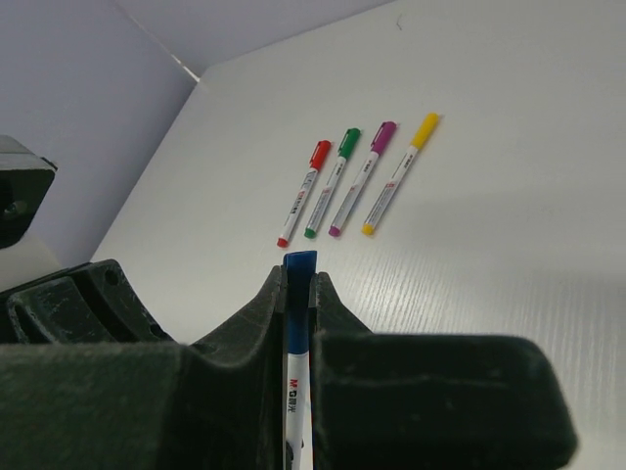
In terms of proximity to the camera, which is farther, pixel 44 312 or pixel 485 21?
pixel 485 21

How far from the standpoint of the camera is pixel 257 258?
0.434 meters

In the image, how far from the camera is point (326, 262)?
1.234ft

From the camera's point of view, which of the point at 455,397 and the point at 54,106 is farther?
the point at 54,106

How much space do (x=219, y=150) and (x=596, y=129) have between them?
1.611 feet

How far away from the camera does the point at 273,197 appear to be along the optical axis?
473 mm

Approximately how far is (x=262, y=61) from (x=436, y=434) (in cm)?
74.1

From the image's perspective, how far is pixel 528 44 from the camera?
0.371 meters

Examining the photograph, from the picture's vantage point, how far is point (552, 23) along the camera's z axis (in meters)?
0.369

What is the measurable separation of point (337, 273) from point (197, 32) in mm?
624

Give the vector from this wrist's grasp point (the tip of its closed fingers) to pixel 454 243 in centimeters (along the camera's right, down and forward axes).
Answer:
(11.2, -0.8, 16.3)

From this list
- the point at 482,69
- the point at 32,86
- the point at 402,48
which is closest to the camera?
the point at 482,69

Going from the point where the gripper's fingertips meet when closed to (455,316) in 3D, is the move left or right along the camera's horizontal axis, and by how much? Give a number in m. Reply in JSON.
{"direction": "right", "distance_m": 0.103}

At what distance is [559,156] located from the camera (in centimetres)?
29.9

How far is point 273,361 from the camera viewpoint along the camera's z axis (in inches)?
3.79

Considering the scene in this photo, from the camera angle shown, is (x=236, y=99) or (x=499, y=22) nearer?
(x=499, y=22)

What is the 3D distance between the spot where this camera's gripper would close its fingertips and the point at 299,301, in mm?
11

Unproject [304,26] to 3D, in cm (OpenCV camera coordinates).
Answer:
(-2.7, -34.5, 64.4)

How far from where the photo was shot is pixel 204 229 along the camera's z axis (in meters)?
0.520

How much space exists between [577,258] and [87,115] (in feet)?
2.590

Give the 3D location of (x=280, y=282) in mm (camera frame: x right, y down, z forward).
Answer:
(-13, 17, 127)

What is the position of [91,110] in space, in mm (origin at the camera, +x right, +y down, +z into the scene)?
(-427, -227, 710)

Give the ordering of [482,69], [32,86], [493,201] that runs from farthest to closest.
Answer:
[32,86], [482,69], [493,201]

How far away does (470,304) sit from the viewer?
28.1 cm

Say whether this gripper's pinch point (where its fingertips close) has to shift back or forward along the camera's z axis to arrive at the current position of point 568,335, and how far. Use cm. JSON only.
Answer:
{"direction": "forward", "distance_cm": 8.9}

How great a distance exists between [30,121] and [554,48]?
761mm

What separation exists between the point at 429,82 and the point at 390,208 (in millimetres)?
161
